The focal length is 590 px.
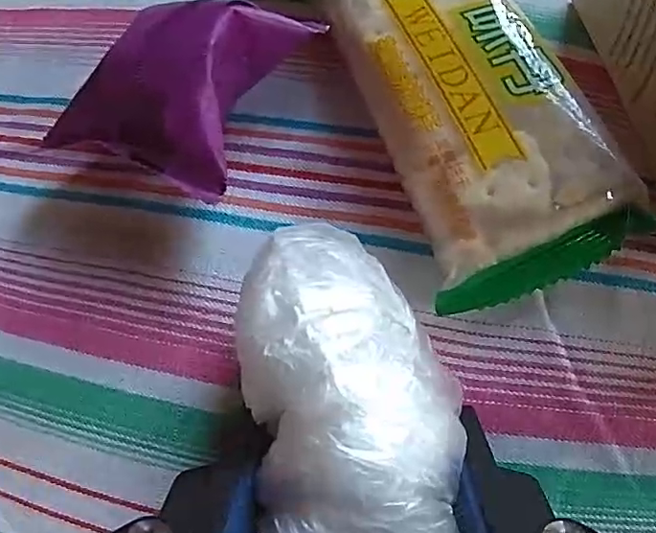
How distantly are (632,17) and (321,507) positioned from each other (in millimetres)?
141

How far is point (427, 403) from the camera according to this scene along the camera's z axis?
0.10 metres

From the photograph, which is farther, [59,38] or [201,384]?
[59,38]

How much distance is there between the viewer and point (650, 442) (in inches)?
4.56

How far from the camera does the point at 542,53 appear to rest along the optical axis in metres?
0.14

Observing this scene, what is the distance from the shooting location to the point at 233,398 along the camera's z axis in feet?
0.42

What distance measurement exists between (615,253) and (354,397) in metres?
0.08

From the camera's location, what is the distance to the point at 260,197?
0.477 ft

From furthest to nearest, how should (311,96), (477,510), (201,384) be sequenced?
(311,96) > (201,384) > (477,510)

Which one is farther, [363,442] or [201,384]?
[201,384]

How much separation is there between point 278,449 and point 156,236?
7.1cm

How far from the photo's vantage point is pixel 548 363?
125 millimetres

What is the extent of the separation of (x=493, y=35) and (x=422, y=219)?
5.3 cm

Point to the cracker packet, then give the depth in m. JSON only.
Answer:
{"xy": [482, 126], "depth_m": 0.130}

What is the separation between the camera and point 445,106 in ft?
0.44

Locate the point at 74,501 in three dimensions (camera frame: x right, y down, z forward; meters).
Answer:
(-0.059, 0.054, 0.120)

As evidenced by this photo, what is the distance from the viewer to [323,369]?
0.307ft

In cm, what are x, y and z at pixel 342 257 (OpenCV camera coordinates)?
(0.3, -0.2, 10.5)
